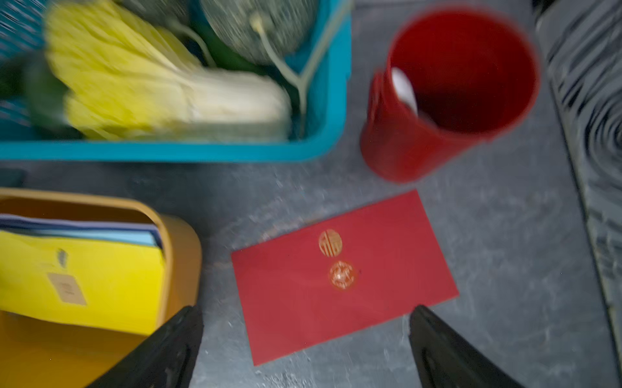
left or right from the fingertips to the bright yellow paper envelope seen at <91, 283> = Left.
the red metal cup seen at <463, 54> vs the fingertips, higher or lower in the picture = Higher.
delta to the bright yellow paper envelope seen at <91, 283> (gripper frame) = 210 mm to the left, then 80 mm down, then 88 mm forward.
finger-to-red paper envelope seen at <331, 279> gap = 148 mm.
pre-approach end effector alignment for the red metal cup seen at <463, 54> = 128 mm to the right, then 103 mm up.
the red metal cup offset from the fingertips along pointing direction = 145 mm.
